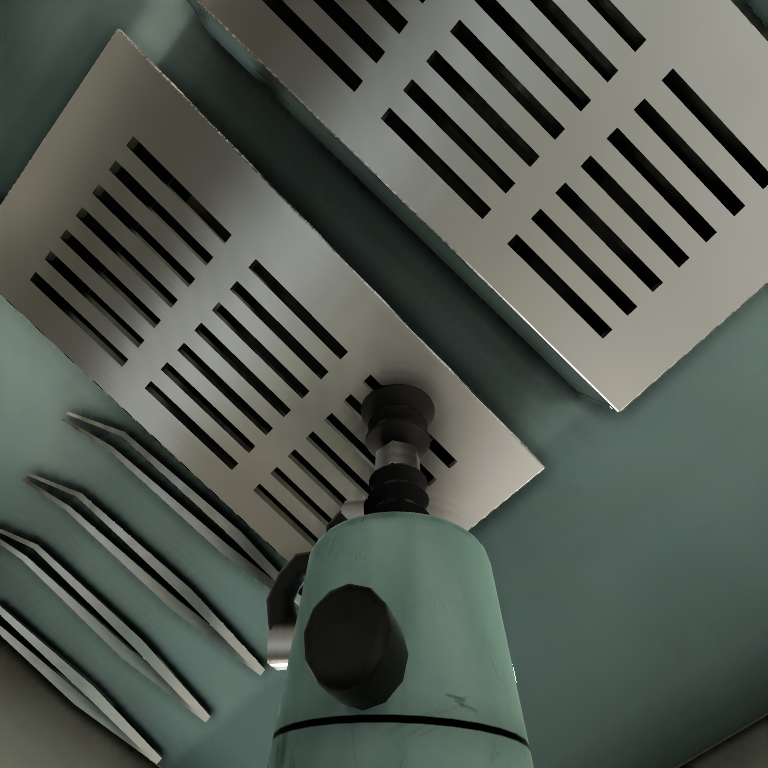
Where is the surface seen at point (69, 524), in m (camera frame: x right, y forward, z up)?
(-0.156, 0.178, -0.070)

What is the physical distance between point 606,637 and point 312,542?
0.474 feet

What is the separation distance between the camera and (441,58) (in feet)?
0.351

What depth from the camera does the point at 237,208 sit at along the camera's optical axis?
11.8cm

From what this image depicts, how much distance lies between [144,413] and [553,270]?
0.153 metres

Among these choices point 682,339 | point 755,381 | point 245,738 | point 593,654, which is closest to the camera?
point 682,339

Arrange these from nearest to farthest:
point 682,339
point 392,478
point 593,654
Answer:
1. point 392,478
2. point 682,339
3. point 593,654

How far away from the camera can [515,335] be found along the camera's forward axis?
145 millimetres

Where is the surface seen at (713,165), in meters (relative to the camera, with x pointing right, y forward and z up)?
(0.097, 0.106, 0.065)

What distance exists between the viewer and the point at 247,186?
117 mm

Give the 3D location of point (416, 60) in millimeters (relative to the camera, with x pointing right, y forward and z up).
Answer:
(10, 107, 97)

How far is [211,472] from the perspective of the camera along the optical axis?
136 mm

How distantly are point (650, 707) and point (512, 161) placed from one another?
0.808 feet

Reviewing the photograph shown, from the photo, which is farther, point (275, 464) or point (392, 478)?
point (275, 464)

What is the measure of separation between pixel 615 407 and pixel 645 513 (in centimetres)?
6.8

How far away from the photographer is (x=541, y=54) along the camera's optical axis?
0.347 ft

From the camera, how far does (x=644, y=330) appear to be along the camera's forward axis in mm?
115

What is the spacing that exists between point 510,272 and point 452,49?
0.067 meters

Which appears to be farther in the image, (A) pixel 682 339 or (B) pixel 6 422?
(B) pixel 6 422

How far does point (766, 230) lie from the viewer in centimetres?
10.8

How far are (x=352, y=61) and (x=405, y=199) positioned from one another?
4.3cm

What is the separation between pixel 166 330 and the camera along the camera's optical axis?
128mm

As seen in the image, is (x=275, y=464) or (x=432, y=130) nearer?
(x=432, y=130)
